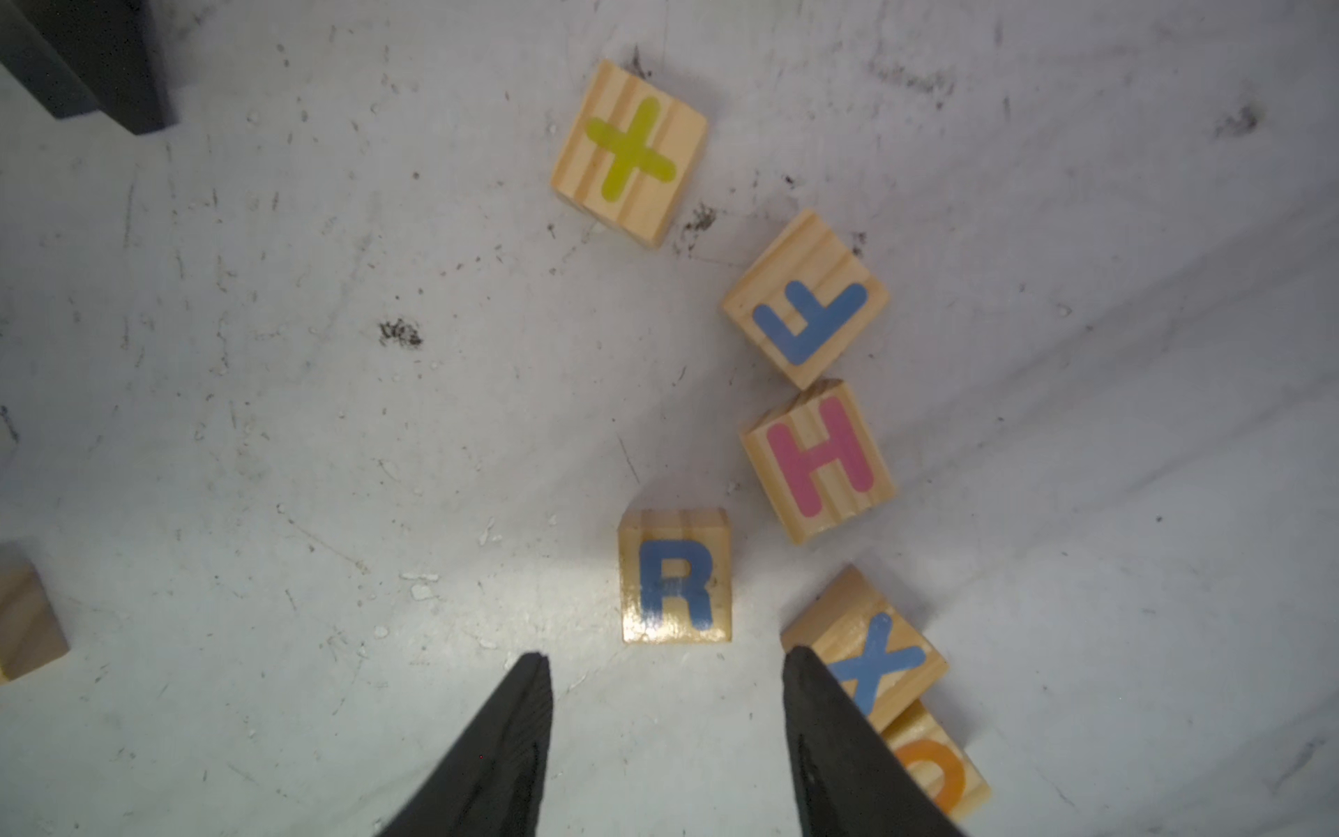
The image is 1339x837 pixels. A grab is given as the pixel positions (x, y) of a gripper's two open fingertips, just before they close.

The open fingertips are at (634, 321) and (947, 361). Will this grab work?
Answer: Yes

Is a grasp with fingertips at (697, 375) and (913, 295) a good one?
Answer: Yes

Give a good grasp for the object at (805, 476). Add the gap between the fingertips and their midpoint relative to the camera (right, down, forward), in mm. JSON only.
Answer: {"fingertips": [[725, 240], [881, 511]], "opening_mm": 81, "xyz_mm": [39, -7, 127]}

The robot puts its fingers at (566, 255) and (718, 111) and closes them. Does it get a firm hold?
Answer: Yes

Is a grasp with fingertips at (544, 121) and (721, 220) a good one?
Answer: Yes

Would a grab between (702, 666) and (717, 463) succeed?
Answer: Yes

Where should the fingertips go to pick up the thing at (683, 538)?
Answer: [[587, 566], [767, 566]]

